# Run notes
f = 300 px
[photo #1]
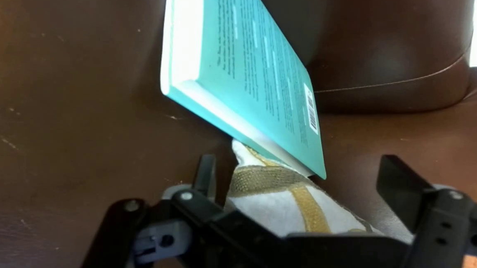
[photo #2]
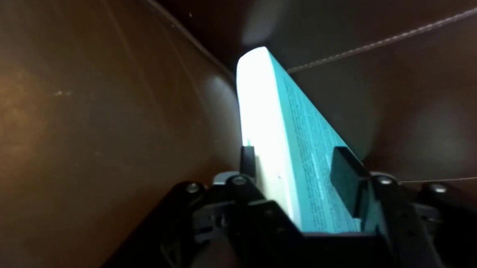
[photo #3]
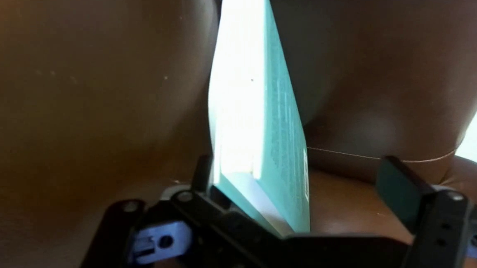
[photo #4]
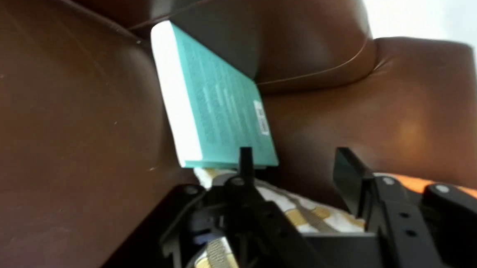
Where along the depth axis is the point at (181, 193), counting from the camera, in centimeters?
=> 11.4 cm from the camera.
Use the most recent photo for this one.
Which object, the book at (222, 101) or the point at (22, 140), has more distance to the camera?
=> The book at (222, 101), I'd say.
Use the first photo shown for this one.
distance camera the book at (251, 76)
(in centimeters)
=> I'd estimate 22.2 cm.
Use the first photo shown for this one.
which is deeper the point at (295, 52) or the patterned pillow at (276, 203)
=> the point at (295, 52)
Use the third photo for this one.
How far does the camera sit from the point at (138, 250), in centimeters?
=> Depth: 10.0 cm.
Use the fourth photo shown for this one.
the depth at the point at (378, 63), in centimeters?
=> Close to 60.7 cm.
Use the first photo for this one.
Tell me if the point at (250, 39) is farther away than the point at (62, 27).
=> yes
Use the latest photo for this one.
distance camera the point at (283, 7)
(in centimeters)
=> Looks like 31.2 cm.
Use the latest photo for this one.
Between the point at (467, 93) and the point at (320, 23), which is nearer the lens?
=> Going with the point at (320, 23).
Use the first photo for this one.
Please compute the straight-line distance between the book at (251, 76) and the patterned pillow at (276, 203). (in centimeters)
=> Estimated: 9.3 cm.
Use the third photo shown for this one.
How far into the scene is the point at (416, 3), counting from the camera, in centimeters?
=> Estimated at 20.7 cm.
